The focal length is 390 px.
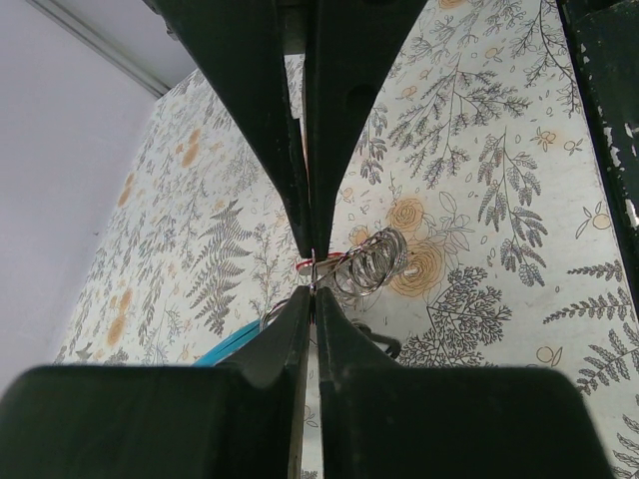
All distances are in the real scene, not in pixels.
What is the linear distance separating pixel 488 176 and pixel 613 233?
77 millimetres

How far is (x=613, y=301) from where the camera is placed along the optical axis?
0.579 feet

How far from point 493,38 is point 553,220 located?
16.3cm

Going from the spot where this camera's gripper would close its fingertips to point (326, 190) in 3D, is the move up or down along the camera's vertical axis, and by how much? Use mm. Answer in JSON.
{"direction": "up", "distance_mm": 36}

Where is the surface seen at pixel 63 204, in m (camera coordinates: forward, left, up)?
(0.666, 0.448, 0.070)

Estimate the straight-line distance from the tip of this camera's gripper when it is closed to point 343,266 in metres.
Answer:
0.031

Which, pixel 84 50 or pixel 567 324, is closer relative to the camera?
pixel 567 324

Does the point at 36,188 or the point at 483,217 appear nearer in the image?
the point at 483,217

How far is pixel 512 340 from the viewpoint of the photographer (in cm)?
19.7

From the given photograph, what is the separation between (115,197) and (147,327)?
0.385 m

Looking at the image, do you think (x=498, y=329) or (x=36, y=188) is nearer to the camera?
(x=498, y=329)

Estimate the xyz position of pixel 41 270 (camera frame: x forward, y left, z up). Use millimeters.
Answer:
(620, 453, -43)

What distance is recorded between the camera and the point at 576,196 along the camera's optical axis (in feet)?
0.674

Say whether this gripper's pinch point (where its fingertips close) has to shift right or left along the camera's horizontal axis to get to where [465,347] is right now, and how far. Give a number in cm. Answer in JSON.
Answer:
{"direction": "right", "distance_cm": 8.2}

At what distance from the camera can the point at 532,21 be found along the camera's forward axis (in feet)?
0.893

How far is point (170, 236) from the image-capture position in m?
0.503

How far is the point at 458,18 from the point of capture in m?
0.322

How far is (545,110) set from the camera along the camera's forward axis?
0.780ft

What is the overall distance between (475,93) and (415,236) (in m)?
0.115

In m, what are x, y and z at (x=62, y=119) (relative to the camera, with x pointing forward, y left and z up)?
(0.693, 0.468, 0.226)

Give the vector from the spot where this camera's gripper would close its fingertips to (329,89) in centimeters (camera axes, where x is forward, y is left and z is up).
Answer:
(-5.7, -0.6, 5.6)

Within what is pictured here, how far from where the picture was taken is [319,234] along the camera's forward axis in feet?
0.466

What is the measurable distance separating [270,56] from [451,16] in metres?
0.318

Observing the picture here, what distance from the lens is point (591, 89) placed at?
223mm

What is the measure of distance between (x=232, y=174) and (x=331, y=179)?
0.365 meters

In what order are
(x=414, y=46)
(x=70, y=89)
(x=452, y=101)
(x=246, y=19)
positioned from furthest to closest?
(x=70, y=89) → (x=414, y=46) → (x=452, y=101) → (x=246, y=19)

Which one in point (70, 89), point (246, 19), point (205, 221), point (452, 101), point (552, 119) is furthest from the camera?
point (70, 89)
